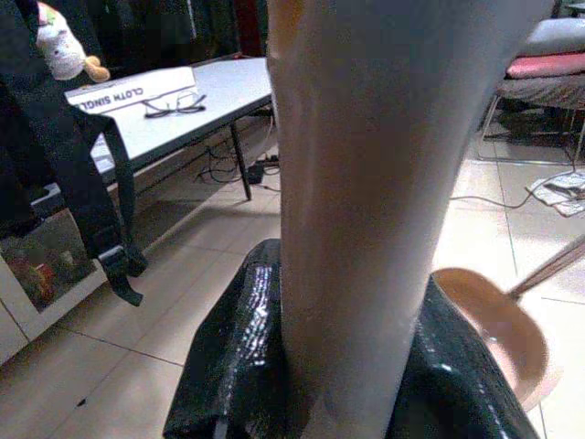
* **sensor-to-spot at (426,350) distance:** 6 cm
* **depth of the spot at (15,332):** 103 cm
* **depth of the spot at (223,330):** 6 cm
